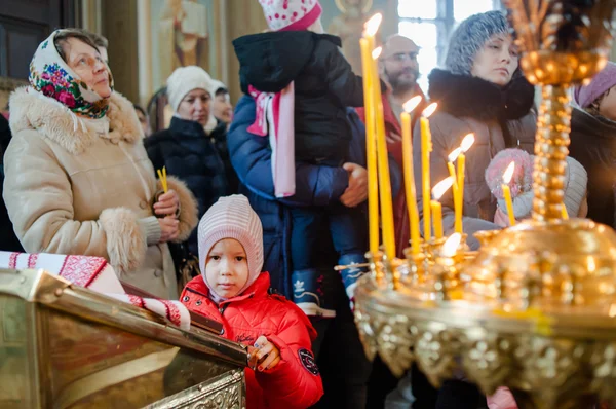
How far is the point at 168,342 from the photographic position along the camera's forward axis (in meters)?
1.08

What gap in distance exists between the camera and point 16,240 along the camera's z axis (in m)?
2.35

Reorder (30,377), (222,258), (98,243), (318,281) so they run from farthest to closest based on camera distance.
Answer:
(318,281)
(98,243)
(222,258)
(30,377)

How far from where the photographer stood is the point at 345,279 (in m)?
2.77

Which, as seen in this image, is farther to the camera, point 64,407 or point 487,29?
point 487,29

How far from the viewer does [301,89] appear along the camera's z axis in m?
2.71

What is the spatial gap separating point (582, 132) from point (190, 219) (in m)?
1.58

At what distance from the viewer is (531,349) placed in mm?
558

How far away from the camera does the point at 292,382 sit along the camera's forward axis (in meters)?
1.49

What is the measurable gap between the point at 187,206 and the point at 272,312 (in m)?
1.02

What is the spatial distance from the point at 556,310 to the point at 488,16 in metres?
2.11

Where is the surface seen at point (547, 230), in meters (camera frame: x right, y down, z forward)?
(0.26, 0.03, 0.68)

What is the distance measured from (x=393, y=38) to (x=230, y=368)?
2043 mm

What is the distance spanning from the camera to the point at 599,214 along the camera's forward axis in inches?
93.1

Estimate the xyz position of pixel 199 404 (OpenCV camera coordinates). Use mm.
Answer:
(-203, 374, 1175)

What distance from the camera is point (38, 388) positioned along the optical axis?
90 centimetres

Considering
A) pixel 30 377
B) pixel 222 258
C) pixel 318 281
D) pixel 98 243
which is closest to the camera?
pixel 30 377

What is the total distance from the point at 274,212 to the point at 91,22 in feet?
4.59

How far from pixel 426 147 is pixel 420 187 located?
167 cm

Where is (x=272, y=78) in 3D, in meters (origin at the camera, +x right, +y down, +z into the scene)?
(-0.15, -0.54, 2.70)

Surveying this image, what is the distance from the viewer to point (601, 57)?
66 centimetres

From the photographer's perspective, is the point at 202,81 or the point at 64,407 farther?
the point at 202,81

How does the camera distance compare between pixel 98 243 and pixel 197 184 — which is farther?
pixel 197 184
